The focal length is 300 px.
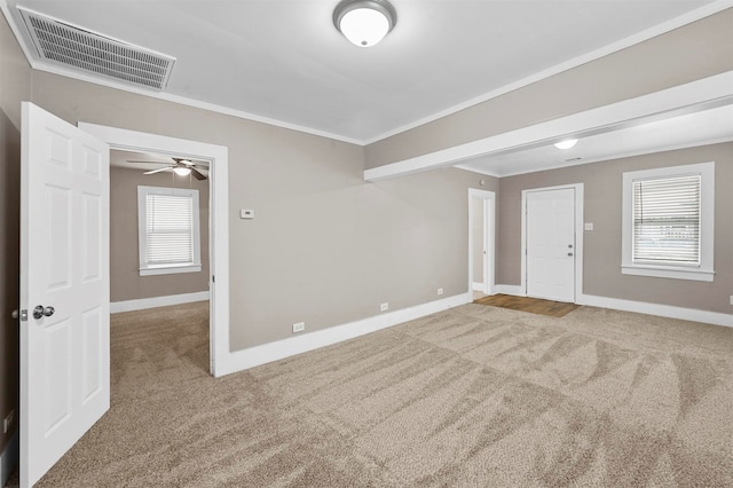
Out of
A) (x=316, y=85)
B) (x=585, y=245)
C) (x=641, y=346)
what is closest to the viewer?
(x=316, y=85)

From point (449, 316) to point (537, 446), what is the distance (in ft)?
9.52

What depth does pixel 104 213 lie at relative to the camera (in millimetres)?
2320

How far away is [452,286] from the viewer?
17.8 feet

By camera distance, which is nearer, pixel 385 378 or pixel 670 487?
pixel 670 487

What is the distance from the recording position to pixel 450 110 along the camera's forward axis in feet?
9.89

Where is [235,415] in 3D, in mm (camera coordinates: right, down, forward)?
(-989, 1291, 2297)

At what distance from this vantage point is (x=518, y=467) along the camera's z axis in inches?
68.6

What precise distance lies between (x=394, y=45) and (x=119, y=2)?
158 cm

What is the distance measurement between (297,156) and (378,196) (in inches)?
51.8

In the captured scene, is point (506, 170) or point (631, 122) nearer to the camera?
point (631, 122)

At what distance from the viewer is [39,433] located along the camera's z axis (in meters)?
1.68

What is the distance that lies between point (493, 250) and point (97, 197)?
6.34 meters

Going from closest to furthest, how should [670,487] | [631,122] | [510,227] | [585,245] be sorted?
1. [670,487]
2. [631,122]
3. [585,245]
4. [510,227]

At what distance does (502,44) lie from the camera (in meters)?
2.04

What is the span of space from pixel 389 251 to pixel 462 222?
6.22 feet

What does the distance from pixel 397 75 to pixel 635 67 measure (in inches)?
61.9

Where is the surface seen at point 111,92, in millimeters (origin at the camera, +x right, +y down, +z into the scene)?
(-2052, -1222, 2453)

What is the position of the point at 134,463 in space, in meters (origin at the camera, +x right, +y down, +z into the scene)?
(-1.38, 1.31, 1.81)

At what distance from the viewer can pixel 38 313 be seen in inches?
66.1

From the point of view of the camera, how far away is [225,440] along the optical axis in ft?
6.60

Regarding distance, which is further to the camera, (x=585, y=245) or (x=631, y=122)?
(x=585, y=245)

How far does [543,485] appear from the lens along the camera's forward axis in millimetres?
1623
